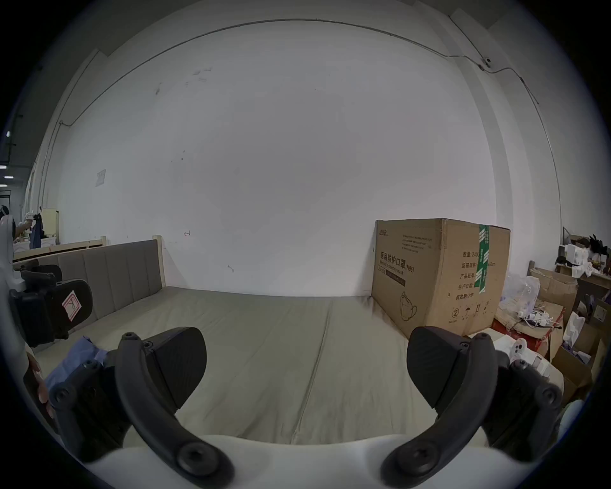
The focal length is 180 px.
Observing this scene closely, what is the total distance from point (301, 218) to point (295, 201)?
0.109m

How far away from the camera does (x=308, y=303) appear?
39.13 inches

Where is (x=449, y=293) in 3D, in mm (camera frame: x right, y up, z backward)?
(521, -175, -505)

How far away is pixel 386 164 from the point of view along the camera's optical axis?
103.5 centimetres

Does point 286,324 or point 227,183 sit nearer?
point 286,324

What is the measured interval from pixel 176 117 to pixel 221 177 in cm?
76.4

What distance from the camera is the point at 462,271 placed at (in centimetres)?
49.5

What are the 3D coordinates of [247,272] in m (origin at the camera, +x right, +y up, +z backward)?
(-0.364, -0.174, -1.096)

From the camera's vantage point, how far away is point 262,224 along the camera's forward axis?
3.512ft

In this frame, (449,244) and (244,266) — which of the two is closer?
(449,244)

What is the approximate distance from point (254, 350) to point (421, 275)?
2.233 ft

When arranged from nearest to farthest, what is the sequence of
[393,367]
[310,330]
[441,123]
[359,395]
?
[359,395] → [393,367] → [310,330] → [441,123]

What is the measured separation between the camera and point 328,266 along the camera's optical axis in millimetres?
1105

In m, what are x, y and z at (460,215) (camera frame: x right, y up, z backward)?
(1.226, 0.230, -1.069)

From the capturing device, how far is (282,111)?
991 millimetres

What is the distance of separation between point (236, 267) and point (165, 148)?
43.44 inches

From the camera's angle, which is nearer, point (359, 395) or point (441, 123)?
point (359, 395)

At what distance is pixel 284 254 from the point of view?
1091 mm

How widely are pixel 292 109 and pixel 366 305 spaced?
133.2 cm

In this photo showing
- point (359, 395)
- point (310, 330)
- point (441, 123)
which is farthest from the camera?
point (441, 123)

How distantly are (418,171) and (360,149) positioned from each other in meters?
0.448

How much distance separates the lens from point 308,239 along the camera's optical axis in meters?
1.086

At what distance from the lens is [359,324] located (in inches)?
29.84
